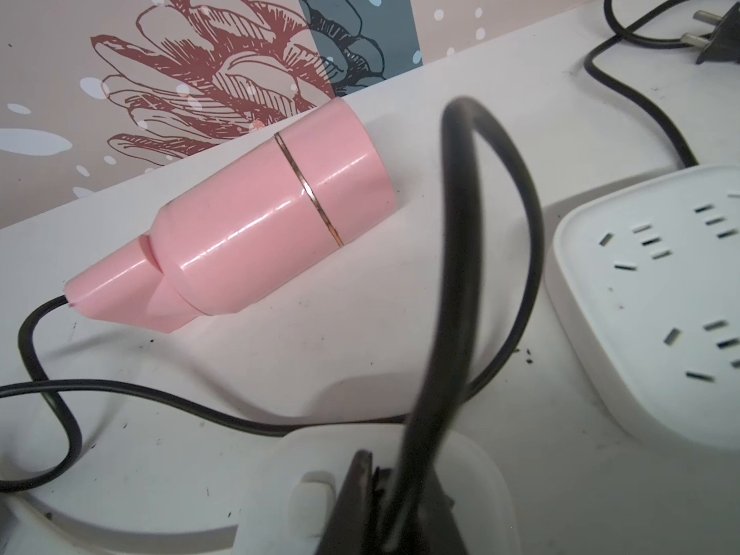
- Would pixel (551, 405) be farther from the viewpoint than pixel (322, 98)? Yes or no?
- no
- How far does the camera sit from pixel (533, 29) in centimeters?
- 27.1 cm
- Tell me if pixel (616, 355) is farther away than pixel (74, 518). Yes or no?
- no
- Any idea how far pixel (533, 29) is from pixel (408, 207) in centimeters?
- 19.2 cm
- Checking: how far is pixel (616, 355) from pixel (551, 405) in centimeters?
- 3.6 cm
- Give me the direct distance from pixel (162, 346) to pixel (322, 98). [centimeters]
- 24.5 cm
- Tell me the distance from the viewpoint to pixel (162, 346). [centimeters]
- 22.2 cm
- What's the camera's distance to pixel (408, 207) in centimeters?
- 21.8 cm
